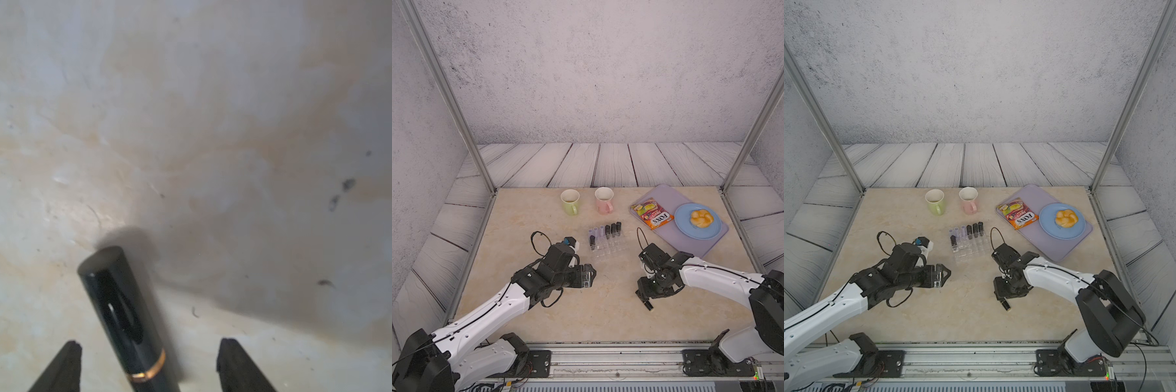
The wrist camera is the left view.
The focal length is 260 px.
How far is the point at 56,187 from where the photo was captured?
9.4 cm

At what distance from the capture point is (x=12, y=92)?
3.27 inches

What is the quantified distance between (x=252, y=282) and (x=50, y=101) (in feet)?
0.33

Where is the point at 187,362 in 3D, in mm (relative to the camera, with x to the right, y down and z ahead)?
(-5, 73, 120)

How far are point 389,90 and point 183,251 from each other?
0.254ft

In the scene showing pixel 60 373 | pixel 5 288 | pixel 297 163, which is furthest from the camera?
pixel 5 288

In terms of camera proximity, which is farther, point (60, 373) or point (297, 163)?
point (297, 163)

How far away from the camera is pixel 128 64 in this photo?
0.265 feet

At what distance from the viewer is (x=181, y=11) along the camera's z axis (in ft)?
0.25

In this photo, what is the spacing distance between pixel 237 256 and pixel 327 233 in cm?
3.1

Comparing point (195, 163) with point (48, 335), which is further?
point (48, 335)

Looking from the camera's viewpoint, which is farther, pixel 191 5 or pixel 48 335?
pixel 48 335

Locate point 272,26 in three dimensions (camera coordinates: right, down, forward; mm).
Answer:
(21, -45, 78)

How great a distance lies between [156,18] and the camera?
0.253ft

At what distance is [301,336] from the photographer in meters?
0.11

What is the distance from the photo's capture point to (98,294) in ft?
0.29

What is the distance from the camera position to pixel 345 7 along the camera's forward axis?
0.08 meters

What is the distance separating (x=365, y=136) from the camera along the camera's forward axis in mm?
87

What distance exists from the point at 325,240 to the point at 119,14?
0.10 meters

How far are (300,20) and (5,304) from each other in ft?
0.53

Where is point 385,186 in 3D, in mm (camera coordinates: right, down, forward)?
(57, -3, 92)

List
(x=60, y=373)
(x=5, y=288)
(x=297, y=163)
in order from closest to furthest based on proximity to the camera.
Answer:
(x=60, y=373), (x=297, y=163), (x=5, y=288)

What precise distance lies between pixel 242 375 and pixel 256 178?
5.6cm
